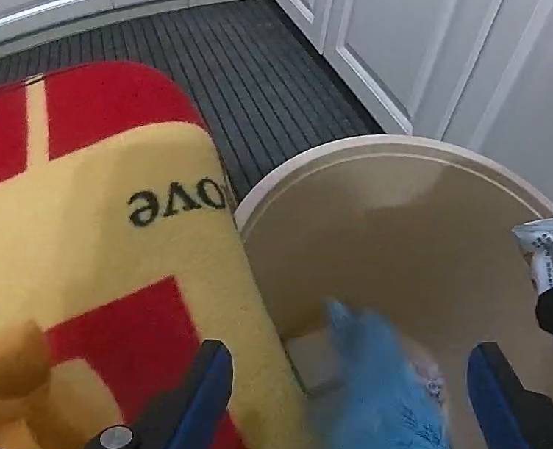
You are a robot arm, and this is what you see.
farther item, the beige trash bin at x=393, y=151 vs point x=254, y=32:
point x=254, y=32
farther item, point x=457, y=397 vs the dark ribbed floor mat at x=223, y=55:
dark ribbed floor mat at x=223, y=55
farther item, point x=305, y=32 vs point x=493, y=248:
point x=305, y=32
